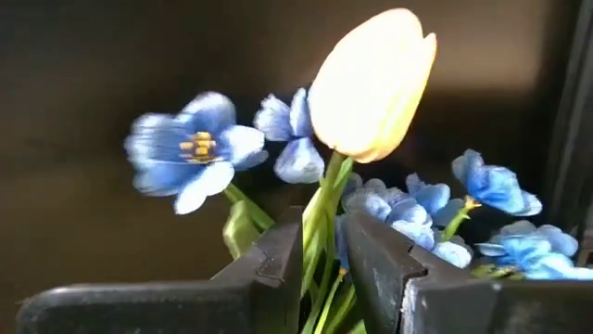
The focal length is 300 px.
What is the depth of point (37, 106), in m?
0.095
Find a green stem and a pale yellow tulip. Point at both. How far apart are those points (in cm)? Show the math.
Green stem: at (233, 191), depth ≈ 11.2 cm
Pale yellow tulip: at (369, 83), depth ≈ 9.3 cm
Offset across the image ≈ 5.8 cm
Depth offset = 11.2 - 9.3 = 1.9 cm
Total distance = √(offset across the image² + depth offset²) = √(5.8² + 1.9²) = 6.1 cm
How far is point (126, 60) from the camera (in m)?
0.097
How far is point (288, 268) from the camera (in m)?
0.064
